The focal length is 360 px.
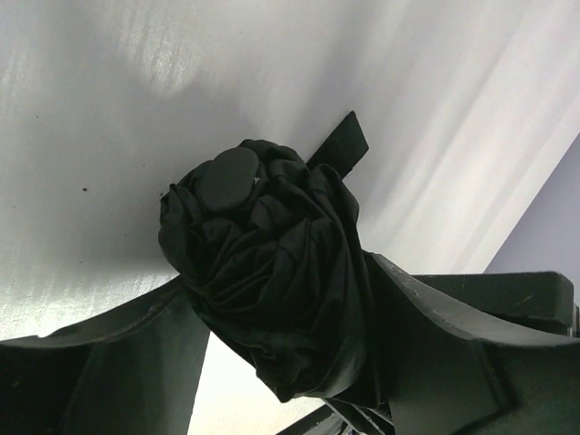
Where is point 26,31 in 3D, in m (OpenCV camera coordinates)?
(-0.055, -0.039, 0.075)

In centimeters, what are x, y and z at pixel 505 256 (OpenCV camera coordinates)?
(45.0, 8.1, 73.5)

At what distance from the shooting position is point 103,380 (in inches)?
2.56

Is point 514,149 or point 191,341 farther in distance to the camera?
point 514,149

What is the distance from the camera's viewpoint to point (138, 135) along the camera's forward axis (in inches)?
4.03

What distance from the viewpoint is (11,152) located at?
0.275ft

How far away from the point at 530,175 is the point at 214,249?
1.791 ft

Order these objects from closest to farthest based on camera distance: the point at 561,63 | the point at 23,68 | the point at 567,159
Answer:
the point at 23,68
the point at 561,63
the point at 567,159

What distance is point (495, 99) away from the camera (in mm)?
267

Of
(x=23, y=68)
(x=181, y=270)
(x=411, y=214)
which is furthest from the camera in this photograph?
(x=411, y=214)

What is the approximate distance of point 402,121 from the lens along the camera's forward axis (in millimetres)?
194

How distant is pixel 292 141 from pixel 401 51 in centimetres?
6.9

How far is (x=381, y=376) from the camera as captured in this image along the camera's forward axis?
4.72 inches

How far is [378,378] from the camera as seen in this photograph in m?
0.119

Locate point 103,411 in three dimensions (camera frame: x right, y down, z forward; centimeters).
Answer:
(-3.5, 3.7, 6.7)

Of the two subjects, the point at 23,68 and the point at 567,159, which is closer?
the point at 23,68

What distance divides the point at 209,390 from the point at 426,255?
9.59 inches

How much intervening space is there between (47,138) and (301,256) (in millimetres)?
70

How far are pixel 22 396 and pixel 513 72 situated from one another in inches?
12.73

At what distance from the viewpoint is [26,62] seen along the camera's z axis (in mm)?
78

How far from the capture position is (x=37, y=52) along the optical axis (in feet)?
0.256

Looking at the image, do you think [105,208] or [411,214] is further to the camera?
[411,214]

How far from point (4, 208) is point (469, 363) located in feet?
0.361
